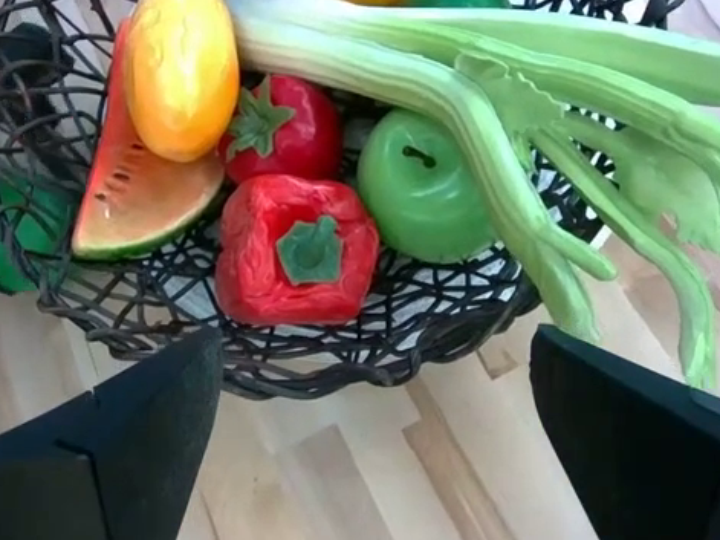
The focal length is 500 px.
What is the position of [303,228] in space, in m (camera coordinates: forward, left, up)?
(0.220, 0.025, 0.018)

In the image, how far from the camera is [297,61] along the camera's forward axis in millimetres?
253

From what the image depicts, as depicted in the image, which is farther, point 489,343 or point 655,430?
point 489,343

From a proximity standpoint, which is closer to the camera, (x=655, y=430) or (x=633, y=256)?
(x=655, y=430)

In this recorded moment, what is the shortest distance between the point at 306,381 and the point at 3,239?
15.8cm

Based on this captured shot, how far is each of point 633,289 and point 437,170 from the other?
14.2 cm

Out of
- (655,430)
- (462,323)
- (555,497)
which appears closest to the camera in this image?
(655,430)

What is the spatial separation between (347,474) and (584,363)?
216 mm

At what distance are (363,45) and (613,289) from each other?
189 millimetres

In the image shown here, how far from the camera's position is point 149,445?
0.234 ft

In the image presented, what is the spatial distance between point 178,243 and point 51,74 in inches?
4.83

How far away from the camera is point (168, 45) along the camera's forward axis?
0.226 m

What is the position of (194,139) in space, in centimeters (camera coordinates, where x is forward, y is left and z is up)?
(23.4, 7.9, 6.2)

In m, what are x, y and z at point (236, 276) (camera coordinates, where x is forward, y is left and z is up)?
(0.223, 0.056, -0.003)

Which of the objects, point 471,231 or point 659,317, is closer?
point 471,231

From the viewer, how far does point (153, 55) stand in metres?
0.226

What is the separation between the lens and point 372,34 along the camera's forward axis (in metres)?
0.229

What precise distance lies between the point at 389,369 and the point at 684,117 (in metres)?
0.129

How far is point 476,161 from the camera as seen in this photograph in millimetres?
185

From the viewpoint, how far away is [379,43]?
22.7 centimetres

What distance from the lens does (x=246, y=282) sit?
21.8cm

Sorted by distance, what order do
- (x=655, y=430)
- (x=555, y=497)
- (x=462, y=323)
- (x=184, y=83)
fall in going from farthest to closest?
(x=555, y=497)
(x=184, y=83)
(x=462, y=323)
(x=655, y=430)

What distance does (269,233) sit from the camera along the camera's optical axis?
0.218 meters
